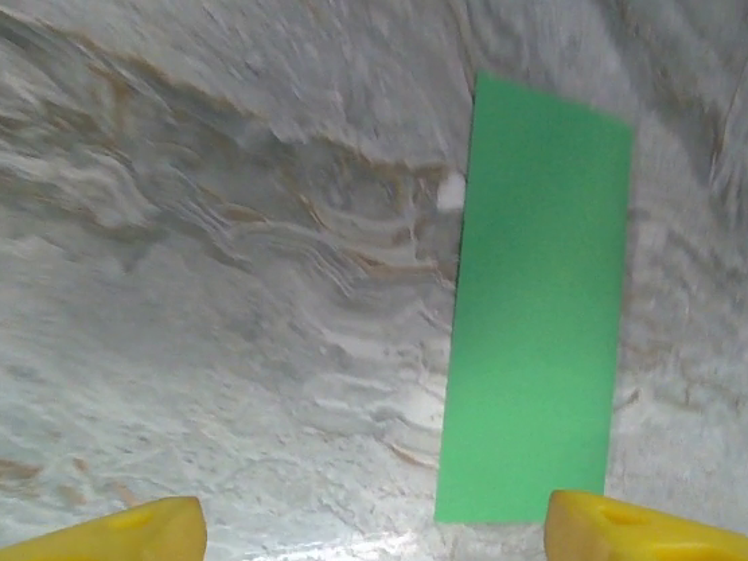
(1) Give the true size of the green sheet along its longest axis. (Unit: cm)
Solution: 20.3 centimeters.
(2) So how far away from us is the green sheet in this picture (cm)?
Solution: 25.1 centimeters.
